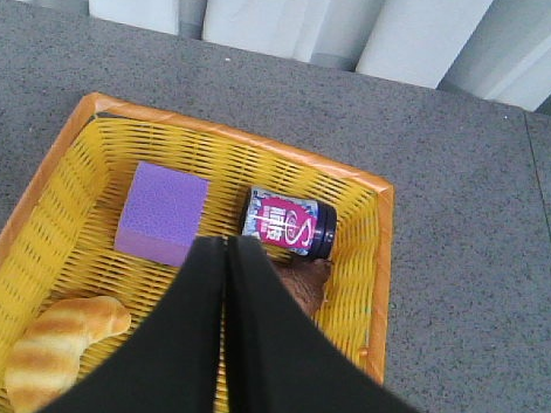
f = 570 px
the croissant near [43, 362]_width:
46 mm
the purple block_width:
59 mm
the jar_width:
44 mm
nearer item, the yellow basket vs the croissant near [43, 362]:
the croissant
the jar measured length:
80 mm
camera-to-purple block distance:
448 mm
